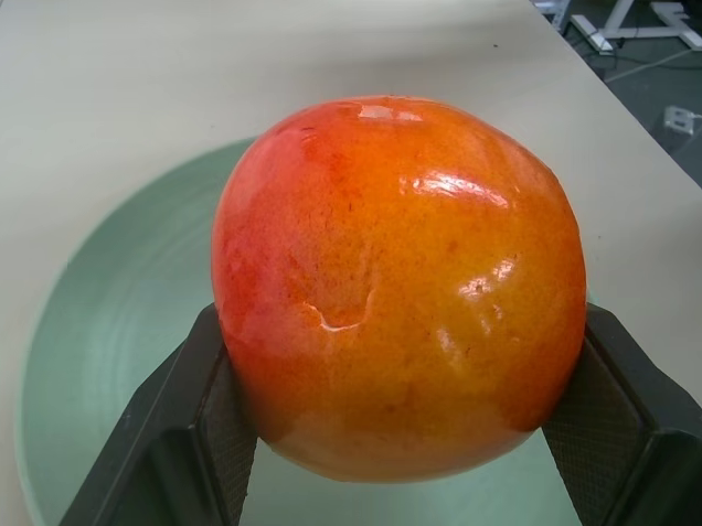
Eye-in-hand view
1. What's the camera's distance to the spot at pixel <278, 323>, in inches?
Roughly 2.5 in.
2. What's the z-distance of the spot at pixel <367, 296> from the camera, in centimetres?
Roughly 6.1 cm.
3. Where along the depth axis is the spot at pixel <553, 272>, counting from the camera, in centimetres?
Roughly 6.6 cm.
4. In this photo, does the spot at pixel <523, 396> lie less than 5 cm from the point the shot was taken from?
No.
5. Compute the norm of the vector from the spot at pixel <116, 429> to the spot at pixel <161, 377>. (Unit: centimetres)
Roughly 0.9 cm.
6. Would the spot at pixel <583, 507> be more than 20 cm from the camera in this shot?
No.
